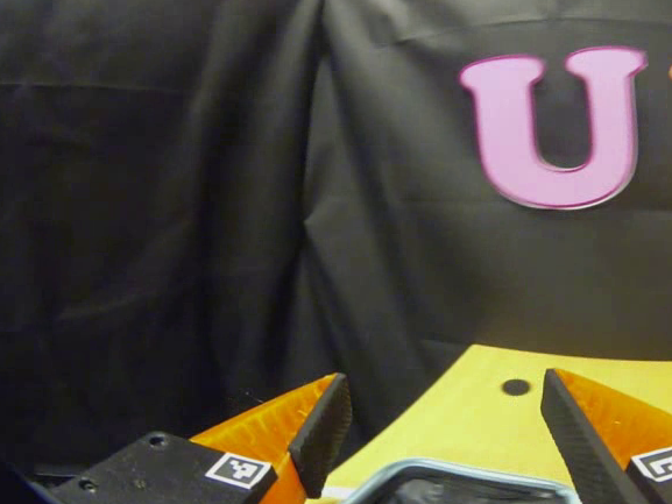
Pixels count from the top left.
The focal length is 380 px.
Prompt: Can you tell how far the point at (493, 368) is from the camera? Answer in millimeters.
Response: 613 millimeters.

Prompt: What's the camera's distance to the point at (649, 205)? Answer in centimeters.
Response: 41.6 centimeters.

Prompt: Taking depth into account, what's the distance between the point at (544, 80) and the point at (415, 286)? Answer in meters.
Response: 0.521 meters.

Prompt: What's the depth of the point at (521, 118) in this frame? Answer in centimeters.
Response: 50.5 centimeters.

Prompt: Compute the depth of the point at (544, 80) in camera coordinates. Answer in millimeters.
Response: 453 millimeters.

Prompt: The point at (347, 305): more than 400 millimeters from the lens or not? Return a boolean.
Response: True

